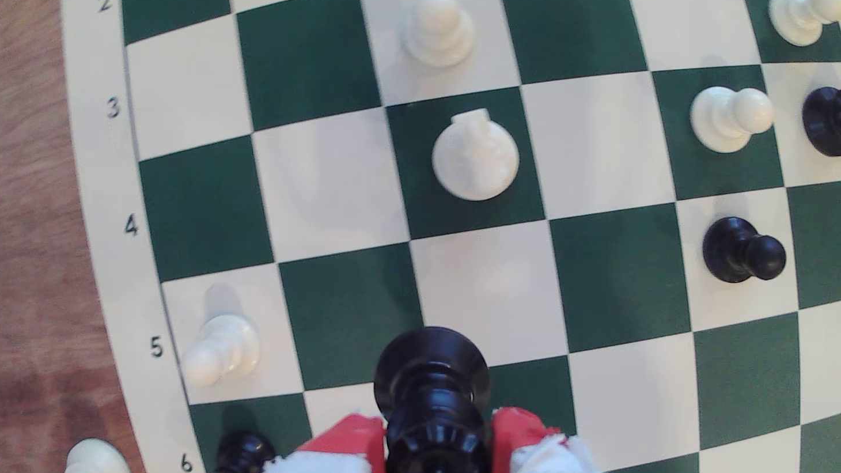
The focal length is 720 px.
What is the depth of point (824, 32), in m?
0.173
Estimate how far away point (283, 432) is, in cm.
19.6
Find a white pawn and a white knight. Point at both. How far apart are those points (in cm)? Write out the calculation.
White pawn: pixel (222, 350), depth ≈ 17.3 cm
White knight: pixel (474, 158), depth ≈ 14.9 cm
Offset across the image ≈ 7.5 cm
Depth offset = 17.3 - 14.9 = 2.4 cm
Total distance = sqrt(offset across the image^2 + depth offset^2) = sqrt(7.5^2 + 2.4^2) = 7.9 cm
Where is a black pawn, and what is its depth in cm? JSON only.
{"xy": [742, 251], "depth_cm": 17.2}
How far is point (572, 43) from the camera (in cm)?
17.9
